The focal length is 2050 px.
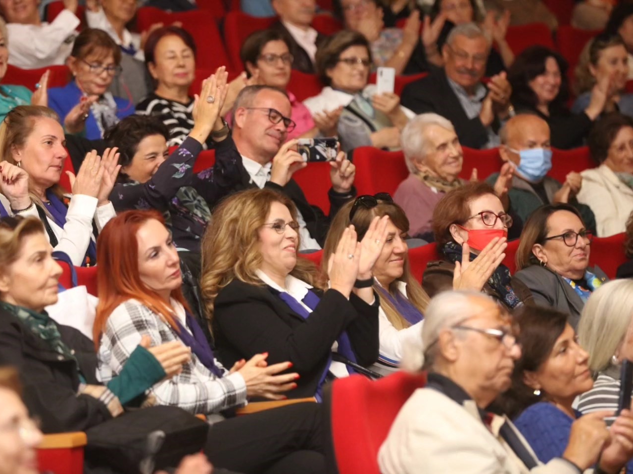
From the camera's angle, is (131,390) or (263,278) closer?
(131,390)

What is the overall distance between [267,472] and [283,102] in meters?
2.98

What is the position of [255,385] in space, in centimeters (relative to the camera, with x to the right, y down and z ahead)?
(-15, 36, 501)

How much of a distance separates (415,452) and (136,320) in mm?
1036

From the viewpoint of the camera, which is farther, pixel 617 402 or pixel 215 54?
pixel 215 54

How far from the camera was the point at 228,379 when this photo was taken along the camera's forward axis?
489 centimetres

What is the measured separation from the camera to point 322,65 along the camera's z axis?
31.3ft

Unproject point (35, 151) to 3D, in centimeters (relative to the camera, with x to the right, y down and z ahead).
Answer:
(-85, -26, 616)

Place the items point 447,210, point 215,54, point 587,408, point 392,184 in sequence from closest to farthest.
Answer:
1. point 587,408
2. point 447,210
3. point 392,184
4. point 215,54

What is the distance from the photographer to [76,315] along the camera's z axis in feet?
15.9

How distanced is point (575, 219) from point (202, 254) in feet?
5.62

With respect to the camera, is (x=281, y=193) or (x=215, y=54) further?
(x=215, y=54)

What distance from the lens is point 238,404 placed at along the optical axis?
16.2ft

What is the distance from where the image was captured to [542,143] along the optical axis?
9037mm

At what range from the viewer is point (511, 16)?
41.9ft

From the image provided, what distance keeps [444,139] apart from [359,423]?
13.6 feet

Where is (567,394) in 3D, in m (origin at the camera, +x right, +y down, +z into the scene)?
(0.59, 0.37, 4.79)

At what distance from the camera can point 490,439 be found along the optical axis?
13.3 feet

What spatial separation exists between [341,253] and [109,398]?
1208mm

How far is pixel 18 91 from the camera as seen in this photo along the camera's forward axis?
7.73 metres

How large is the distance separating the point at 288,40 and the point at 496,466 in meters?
5.68

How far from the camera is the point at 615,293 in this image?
5.57 meters

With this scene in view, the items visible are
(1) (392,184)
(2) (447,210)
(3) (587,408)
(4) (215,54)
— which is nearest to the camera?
(3) (587,408)
